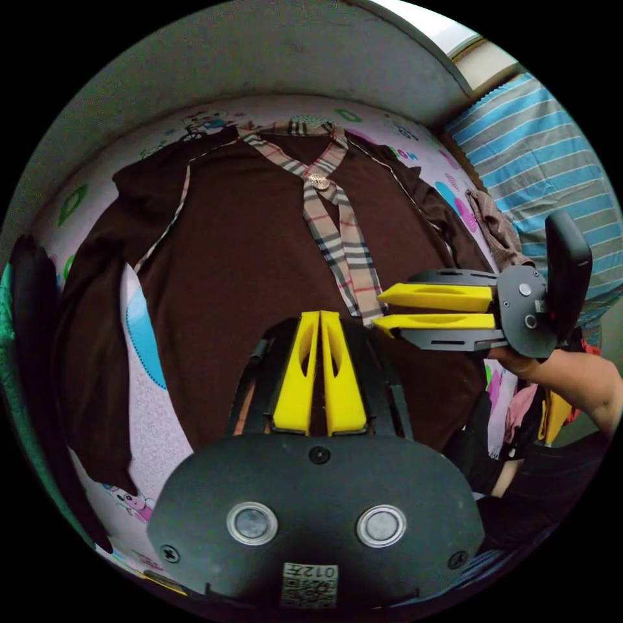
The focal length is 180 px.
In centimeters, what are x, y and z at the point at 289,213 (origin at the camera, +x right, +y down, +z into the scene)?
(-3.4, -14.1, 22.3)

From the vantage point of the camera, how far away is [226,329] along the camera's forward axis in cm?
18.3

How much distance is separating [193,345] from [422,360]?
0.317 meters

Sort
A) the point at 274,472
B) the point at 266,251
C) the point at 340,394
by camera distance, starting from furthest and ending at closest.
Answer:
the point at 266,251
the point at 340,394
the point at 274,472

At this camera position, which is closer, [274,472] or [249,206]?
[274,472]

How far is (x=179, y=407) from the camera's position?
15.3 cm

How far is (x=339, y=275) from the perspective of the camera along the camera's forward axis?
23.1 centimetres

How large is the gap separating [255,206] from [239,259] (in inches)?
3.28

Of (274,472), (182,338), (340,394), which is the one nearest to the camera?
(274,472)

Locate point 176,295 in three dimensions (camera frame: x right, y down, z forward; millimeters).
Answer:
(-154, -24, 169)

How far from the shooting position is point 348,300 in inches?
9.02

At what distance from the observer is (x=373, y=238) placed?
25.9cm

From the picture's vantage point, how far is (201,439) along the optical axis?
6.05 inches

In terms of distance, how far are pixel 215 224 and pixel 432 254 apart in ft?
1.221

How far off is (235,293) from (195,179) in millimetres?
195

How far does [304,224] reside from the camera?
8.96 inches

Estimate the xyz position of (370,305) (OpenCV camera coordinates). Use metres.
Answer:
(0.075, -0.015, 0.237)

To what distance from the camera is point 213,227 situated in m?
0.190

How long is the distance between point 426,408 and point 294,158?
1.567 ft

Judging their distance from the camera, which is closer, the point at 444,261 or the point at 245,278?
the point at 245,278

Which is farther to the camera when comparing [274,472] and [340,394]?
[340,394]

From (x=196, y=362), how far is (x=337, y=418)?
170 millimetres

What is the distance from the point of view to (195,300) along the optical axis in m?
0.175
